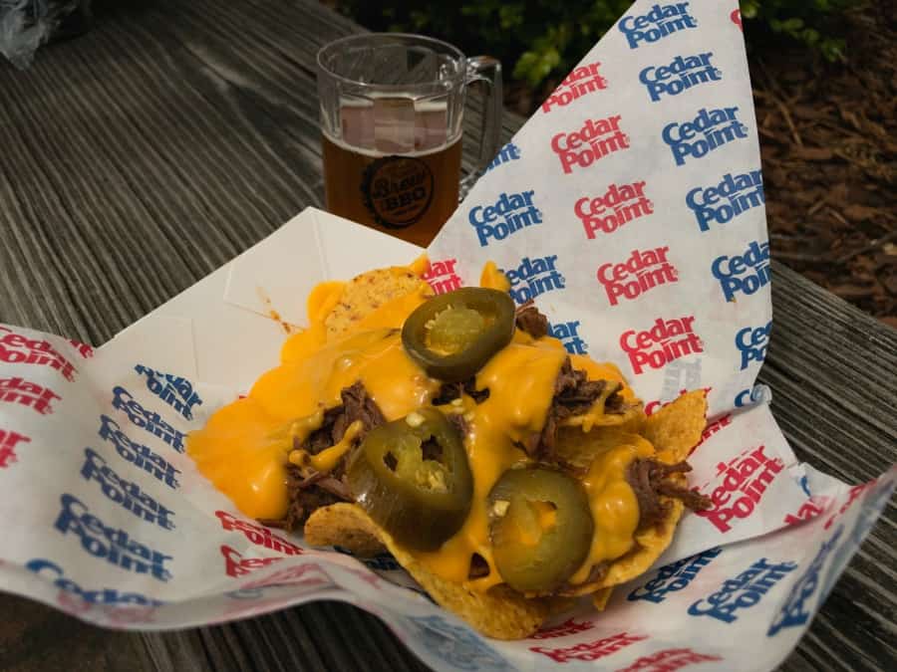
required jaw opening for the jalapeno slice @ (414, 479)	0.03 metres.
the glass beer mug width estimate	0.07 metres.
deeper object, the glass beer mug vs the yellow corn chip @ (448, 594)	The glass beer mug.
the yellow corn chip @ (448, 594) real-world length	0.06 metres.
